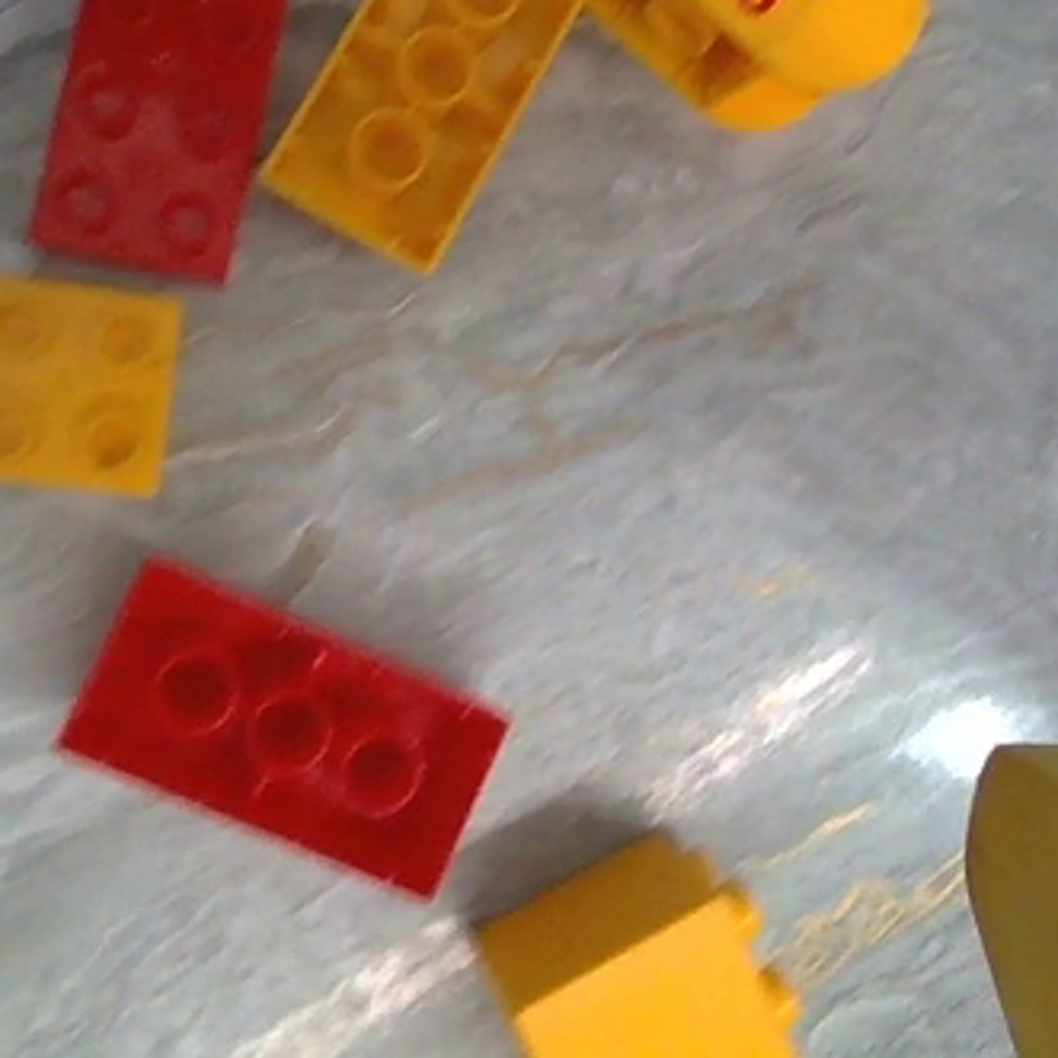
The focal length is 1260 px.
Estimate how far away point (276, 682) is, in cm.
19.7
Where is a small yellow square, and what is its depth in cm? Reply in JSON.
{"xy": [68, 381], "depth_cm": 19.3}
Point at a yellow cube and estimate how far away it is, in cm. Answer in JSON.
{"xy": [640, 1005], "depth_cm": 19.3}
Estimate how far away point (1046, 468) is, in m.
0.25
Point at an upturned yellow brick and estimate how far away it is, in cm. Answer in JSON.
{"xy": [433, 62], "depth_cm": 20.9}
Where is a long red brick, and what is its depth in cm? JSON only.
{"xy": [167, 68], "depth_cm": 20.0}
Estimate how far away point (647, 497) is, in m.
0.23
